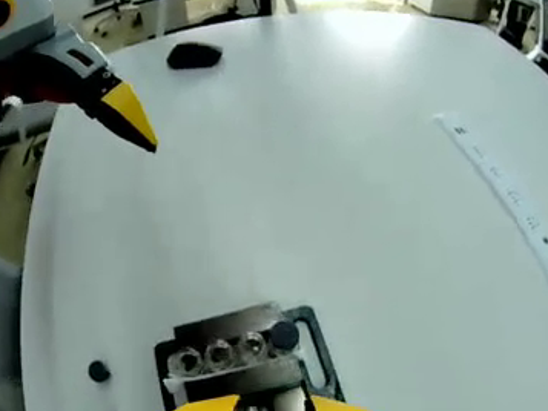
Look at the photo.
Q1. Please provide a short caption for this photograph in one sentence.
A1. Robotic grippers work around a dark rack of small clear containers on a table.

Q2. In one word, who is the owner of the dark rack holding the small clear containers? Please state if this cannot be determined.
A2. Unknown

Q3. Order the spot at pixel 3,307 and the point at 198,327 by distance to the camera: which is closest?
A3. The point at 198,327

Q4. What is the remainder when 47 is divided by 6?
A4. The remainder is 5.

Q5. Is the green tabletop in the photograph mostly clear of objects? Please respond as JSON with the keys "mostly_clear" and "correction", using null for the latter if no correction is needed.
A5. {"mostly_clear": true, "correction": "The tabletop is white, not green."}

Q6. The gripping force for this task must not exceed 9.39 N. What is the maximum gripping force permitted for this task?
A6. 9.39 N

